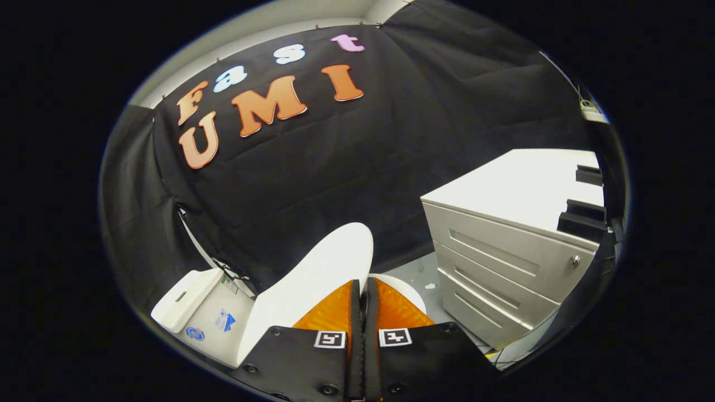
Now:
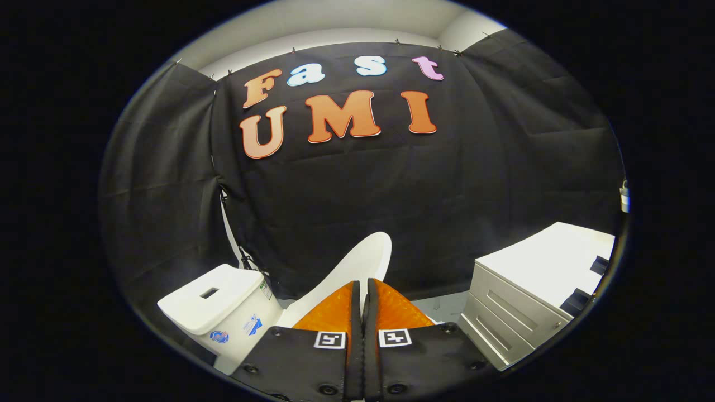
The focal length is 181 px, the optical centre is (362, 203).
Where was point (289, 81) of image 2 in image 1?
[215, 88]
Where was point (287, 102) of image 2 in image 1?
[216, 107]
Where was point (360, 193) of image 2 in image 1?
[301, 171]
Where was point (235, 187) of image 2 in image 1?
[191, 202]
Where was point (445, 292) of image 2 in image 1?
[425, 251]
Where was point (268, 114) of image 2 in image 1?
[200, 123]
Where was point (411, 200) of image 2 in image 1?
[353, 166]
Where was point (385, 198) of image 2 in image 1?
[326, 169]
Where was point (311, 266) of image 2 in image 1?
[282, 256]
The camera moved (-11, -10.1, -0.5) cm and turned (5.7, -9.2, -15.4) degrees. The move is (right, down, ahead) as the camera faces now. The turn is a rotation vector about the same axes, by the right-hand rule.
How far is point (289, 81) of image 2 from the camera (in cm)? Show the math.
Same point in image 1: (215, 88)
Lens distortion: too large to triangulate
Estimated depth ≈ 77.6 cm
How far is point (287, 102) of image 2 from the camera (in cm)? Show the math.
Same point in image 1: (216, 107)
Lens distortion: too large to triangulate
Estimated depth ≈ 81.2 cm
